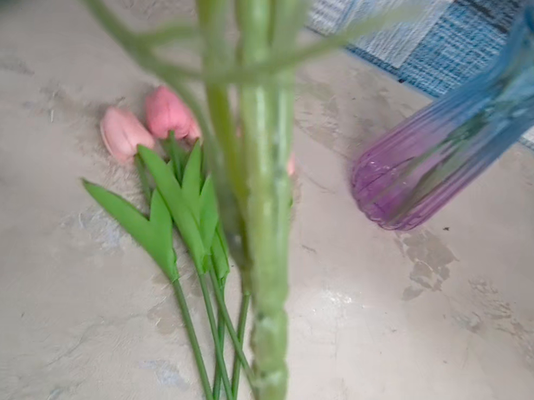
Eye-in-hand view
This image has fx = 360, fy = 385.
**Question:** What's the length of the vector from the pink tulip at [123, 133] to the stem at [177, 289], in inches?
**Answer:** Around 5.0 in, point to point.

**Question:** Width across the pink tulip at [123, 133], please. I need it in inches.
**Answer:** 1.3 in

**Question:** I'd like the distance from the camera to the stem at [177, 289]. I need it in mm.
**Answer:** About 294 mm from the camera.

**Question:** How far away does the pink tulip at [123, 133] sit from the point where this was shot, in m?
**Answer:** 0.298 m or so.

